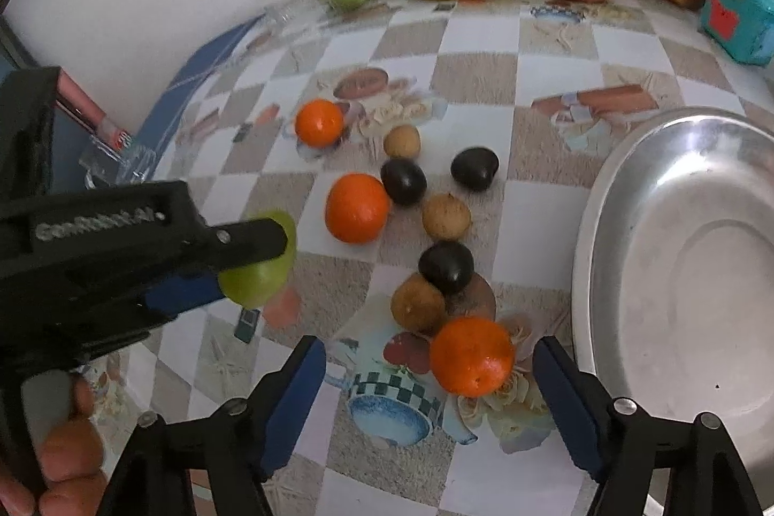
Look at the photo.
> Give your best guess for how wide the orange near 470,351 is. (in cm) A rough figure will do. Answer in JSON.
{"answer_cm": 4}
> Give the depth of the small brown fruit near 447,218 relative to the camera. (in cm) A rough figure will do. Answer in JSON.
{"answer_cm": 16}
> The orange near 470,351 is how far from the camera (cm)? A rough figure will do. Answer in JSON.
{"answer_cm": 13}
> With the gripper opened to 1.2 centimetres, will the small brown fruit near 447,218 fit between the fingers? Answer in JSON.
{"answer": false}
